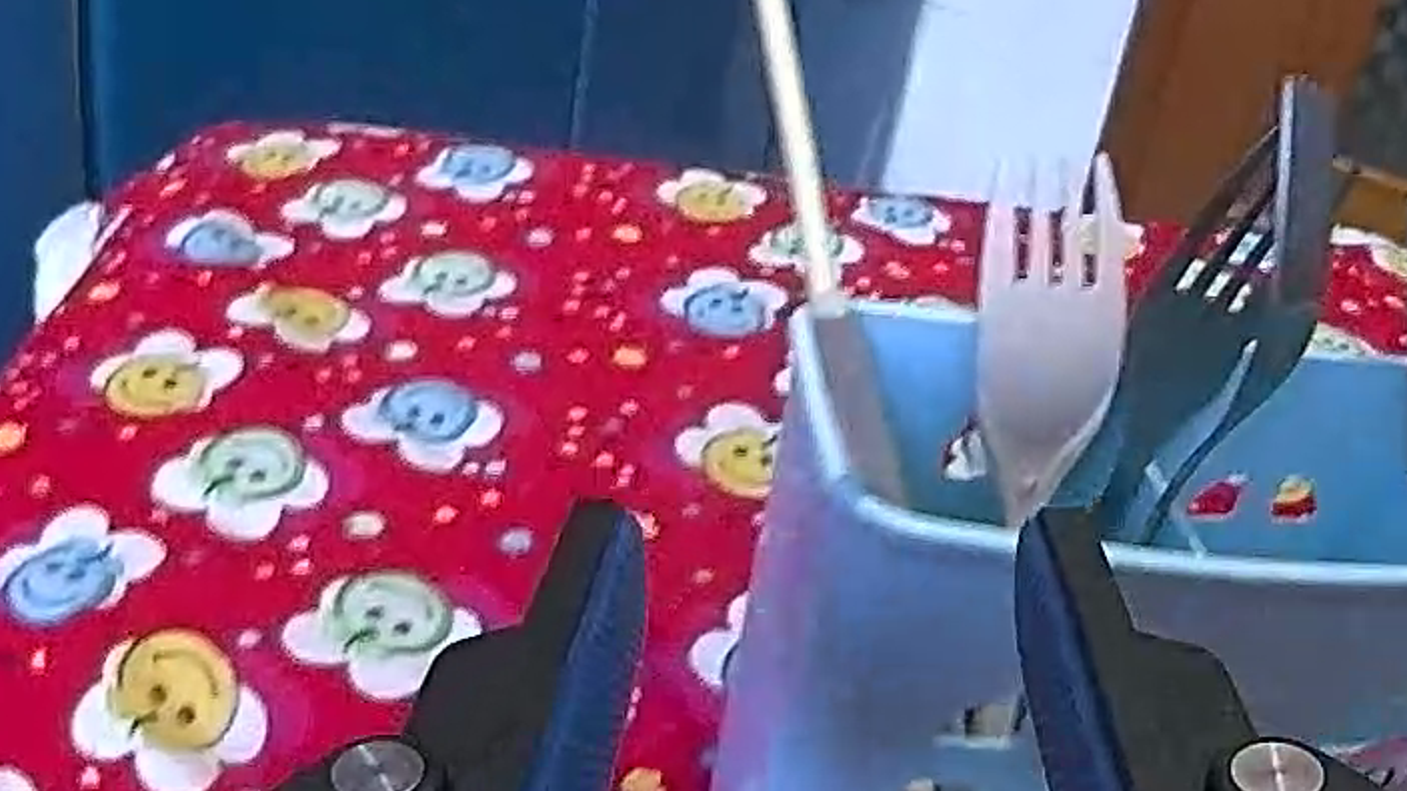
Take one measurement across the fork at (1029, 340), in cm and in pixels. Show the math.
Physical size ≈ 2.5 cm
Opposite edges: (977, 339), (1123, 342)
Size in the image = √((1123 - 977)² + (342 - 339)²) = 146 px
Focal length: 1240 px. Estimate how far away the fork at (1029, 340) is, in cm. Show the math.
Distance from the camera = focal length × physical size / size in the image = 1240 × 2.5 / 146 = 21.2 cm
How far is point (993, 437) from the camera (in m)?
0.200
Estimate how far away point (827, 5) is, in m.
1.415
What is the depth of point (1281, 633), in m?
0.153
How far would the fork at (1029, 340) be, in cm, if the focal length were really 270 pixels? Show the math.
Distance from the camera = focal length × physical size / size in the image = 270 × 2.5 / 146 = 4.6 cm
